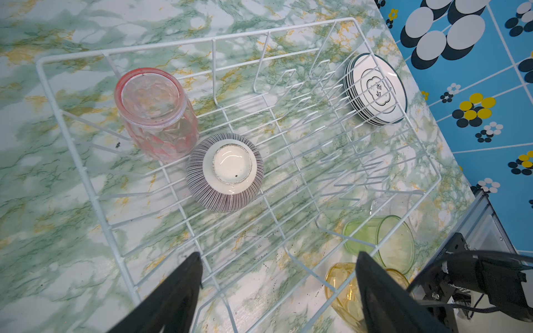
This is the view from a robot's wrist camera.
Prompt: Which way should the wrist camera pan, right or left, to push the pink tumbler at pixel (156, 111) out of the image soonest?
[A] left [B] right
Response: B

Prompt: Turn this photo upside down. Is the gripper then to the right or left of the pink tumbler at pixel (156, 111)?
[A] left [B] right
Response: A

